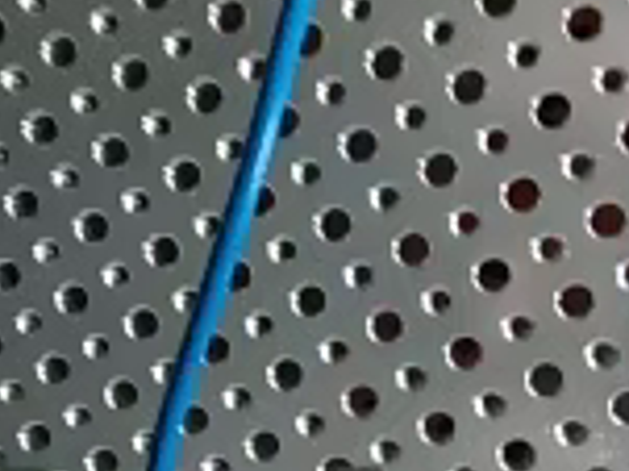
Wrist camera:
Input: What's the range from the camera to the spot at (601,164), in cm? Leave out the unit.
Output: 30.4
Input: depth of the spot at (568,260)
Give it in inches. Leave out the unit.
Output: 12.1
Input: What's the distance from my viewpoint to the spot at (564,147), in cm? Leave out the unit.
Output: 30.5
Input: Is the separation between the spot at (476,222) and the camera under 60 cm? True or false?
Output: True
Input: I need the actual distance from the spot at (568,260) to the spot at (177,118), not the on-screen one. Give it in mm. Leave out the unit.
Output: 101
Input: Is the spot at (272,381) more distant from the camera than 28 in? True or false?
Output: False
